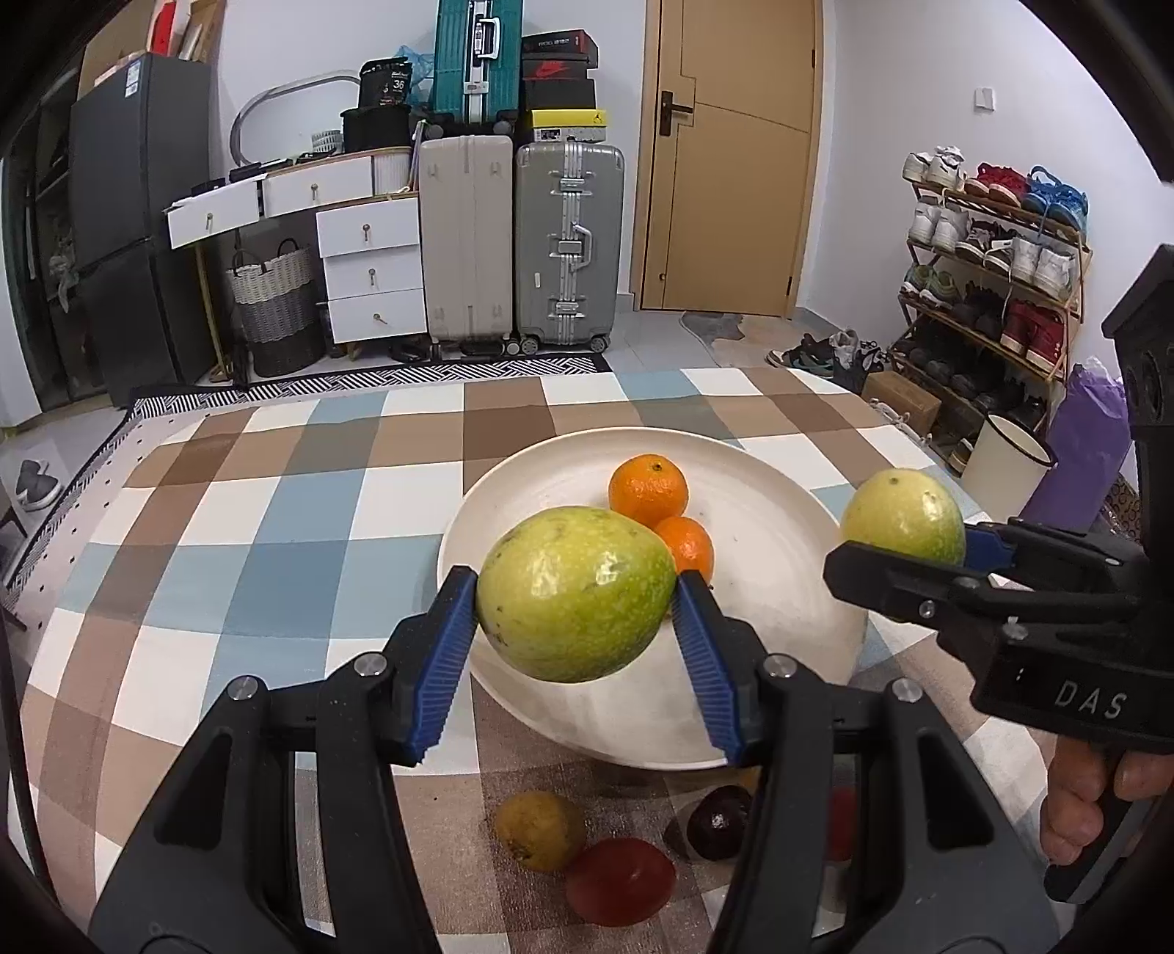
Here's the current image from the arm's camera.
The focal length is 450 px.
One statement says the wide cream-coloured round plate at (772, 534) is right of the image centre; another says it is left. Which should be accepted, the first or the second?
The first
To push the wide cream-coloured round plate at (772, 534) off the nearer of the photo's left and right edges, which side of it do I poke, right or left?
Left
